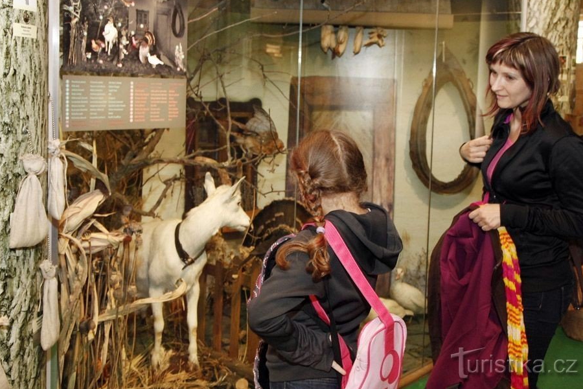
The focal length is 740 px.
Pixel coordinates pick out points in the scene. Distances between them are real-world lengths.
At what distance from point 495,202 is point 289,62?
3.62ft

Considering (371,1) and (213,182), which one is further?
(371,1)

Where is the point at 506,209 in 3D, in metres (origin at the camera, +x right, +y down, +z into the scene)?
(0.65, 0.04, 2.24)

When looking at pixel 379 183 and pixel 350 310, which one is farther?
pixel 379 183

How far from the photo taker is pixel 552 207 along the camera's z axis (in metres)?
2.23

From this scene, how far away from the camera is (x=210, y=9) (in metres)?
2.78

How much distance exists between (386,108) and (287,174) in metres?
0.86

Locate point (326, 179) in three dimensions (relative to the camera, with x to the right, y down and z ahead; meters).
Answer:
(0.08, -0.04, 1.73)

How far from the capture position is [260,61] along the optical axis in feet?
9.63

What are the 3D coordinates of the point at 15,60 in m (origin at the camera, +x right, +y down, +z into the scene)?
(-0.77, -0.37, 2.09)

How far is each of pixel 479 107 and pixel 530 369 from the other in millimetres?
2087

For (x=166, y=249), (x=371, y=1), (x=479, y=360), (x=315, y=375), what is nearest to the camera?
(x=315, y=375)

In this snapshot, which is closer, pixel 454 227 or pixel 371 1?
pixel 454 227

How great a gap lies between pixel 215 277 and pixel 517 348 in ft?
3.98

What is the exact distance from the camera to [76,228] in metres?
2.49

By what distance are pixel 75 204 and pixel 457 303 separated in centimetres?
131

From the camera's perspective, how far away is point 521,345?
2236 mm

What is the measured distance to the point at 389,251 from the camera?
1.79 m

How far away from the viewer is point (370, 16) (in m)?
3.42

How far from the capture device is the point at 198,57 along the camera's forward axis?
2.79m

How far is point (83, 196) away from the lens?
2514 mm

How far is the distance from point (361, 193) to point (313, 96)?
4.67 ft

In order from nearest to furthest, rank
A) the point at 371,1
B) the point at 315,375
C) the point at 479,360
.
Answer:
1. the point at 315,375
2. the point at 479,360
3. the point at 371,1
